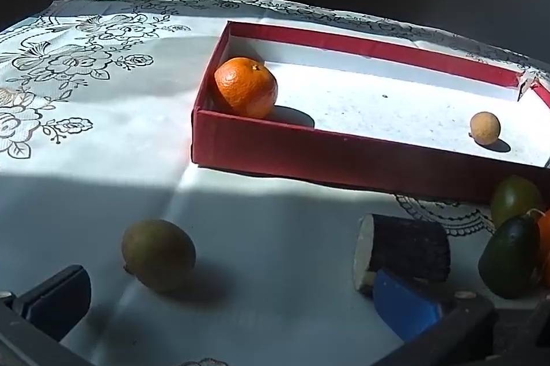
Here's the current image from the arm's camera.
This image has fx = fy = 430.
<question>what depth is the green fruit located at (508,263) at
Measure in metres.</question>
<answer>0.166 metres</answer>
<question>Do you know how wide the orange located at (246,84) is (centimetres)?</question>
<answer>4.2 centimetres</answer>
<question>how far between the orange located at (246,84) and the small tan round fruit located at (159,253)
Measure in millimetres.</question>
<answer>136 millimetres</answer>
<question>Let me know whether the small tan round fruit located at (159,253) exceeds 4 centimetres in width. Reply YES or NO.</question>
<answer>NO</answer>
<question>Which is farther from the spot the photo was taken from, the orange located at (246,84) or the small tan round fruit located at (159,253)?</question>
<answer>The orange</answer>
